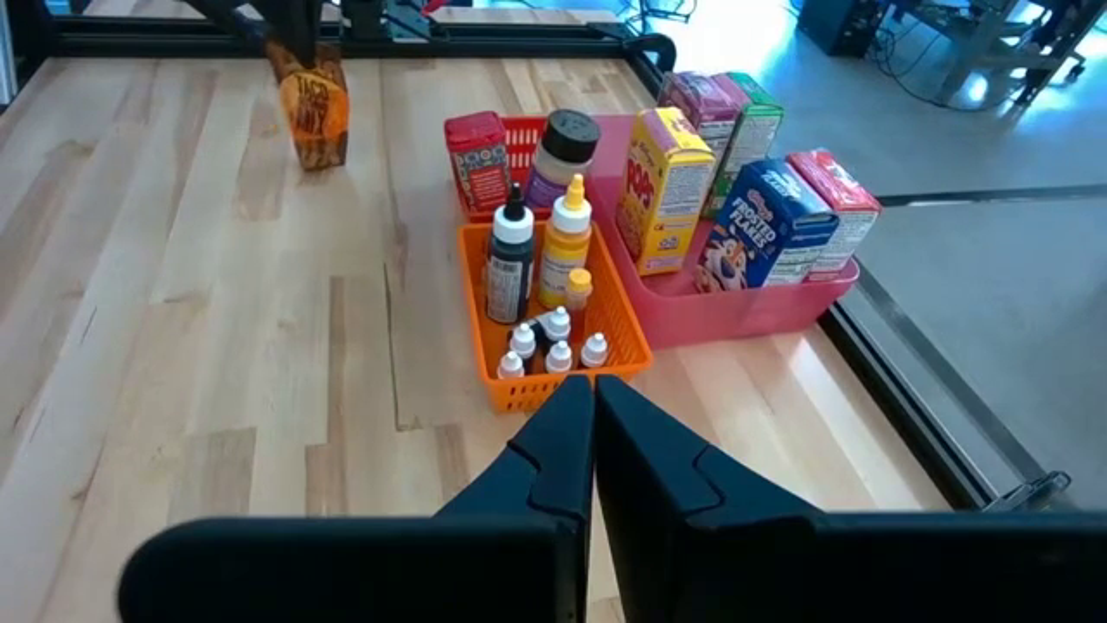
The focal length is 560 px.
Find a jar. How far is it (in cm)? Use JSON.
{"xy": [571, 137], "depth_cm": 43.4}
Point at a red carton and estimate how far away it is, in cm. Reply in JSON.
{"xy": [843, 192], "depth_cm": 40.2}
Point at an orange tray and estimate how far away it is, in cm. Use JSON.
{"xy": [516, 395], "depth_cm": 37.1}
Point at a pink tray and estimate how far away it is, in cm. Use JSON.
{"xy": [685, 317], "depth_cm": 42.2}
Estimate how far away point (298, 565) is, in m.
0.033
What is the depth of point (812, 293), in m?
0.434
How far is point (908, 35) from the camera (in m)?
3.172
